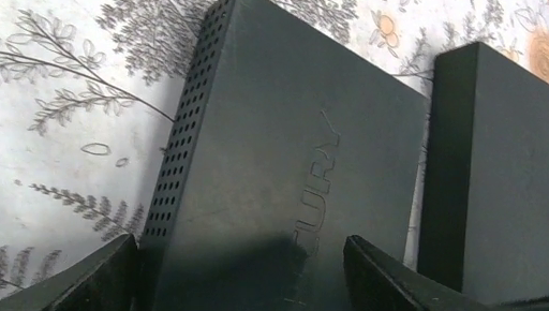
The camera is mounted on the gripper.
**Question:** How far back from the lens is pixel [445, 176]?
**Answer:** about 22.8 cm

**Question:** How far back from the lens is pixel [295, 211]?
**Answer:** about 15.1 cm

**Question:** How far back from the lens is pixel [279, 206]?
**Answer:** about 14.8 cm

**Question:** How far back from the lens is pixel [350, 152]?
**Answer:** about 16.4 cm

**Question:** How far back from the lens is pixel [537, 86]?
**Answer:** about 25.7 cm

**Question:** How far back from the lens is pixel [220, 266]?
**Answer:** about 13.6 cm

